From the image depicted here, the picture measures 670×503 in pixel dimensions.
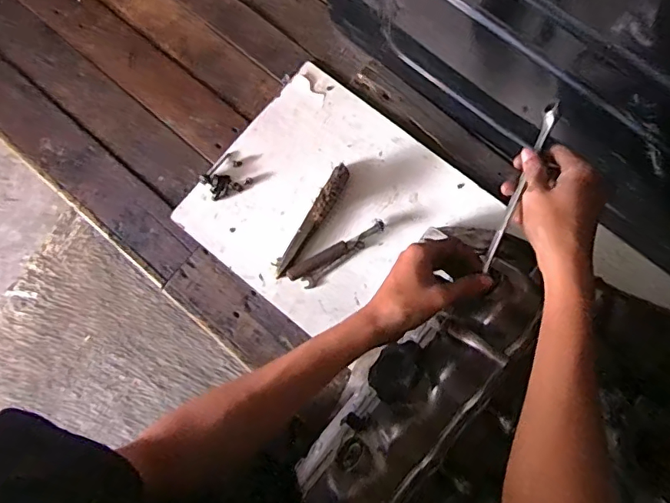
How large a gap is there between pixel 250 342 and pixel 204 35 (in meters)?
0.564

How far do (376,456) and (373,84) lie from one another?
619 millimetres

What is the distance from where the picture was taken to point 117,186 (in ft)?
2.720

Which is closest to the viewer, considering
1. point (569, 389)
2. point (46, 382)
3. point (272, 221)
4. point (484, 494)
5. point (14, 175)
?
point (569, 389)

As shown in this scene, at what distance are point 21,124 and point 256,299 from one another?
1.656ft

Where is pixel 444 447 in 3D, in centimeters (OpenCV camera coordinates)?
(10.2, 18.2, 46.5)

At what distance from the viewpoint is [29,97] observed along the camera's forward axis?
874mm

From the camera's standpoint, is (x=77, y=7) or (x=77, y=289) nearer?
(x=77, y=7)

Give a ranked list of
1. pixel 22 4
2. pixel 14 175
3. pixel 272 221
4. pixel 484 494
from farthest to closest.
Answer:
pixel 14 175, pixel 22 4, pixel 272 221, pixel 484 494

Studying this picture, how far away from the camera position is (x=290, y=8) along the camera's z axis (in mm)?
906

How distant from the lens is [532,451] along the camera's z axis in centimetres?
36.3

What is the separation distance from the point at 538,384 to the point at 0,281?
1.675 meters

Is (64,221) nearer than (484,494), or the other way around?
(484,494)

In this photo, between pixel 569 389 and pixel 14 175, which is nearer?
pixel 569 389

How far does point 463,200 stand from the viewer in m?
0.806

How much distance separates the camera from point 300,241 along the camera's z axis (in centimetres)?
78.7

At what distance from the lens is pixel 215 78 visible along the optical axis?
2.917ft

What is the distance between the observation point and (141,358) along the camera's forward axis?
1.426 meters

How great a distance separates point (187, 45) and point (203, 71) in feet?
0.206

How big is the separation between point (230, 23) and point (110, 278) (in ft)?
2.860

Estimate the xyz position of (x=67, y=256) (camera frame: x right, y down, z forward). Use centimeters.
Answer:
(-79.1, 1.5, 147.4)

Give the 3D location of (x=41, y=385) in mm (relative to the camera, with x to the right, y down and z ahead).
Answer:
(-825, 377, 1402)

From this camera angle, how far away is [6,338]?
1425mm
